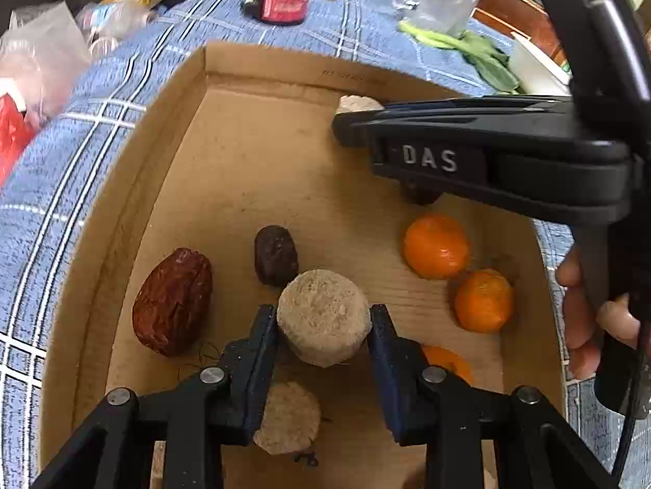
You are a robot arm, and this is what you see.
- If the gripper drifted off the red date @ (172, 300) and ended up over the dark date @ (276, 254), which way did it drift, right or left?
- Right
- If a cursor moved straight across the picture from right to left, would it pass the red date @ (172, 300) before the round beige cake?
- No
